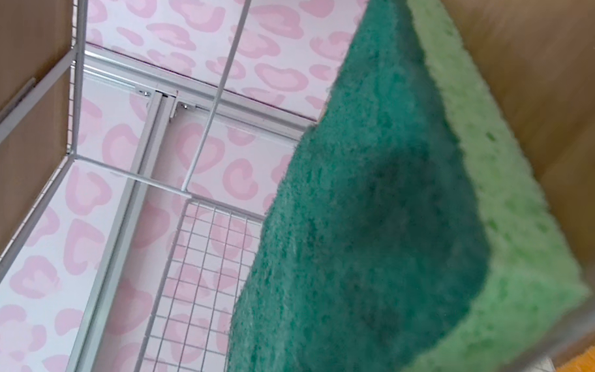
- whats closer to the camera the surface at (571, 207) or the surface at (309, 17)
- The surface at (571, 207)
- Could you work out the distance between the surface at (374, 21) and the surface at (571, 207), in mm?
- 79 millimetres
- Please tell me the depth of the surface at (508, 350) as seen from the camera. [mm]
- 76 millimetres
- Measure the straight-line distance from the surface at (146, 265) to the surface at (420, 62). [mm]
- 577 millimetres
